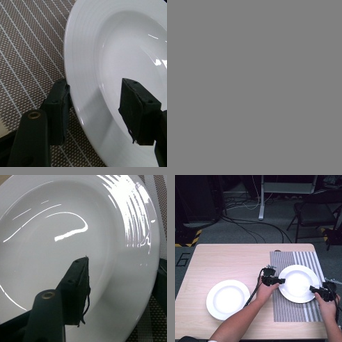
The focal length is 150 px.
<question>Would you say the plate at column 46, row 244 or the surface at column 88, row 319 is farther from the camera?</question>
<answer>The plate at column 46, row 244</answer>
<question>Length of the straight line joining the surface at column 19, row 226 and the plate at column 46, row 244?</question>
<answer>4.7 centimetres</answer>
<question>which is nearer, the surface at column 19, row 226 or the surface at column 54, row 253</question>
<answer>The surface at column 54, row 253</answer>
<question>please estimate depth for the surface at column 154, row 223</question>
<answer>8.3 centimetres</answer>
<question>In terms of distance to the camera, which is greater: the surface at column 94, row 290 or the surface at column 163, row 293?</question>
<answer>The surface at column 94, row 290</answer>
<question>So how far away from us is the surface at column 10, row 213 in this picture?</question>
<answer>19.6 centimetres</answer>
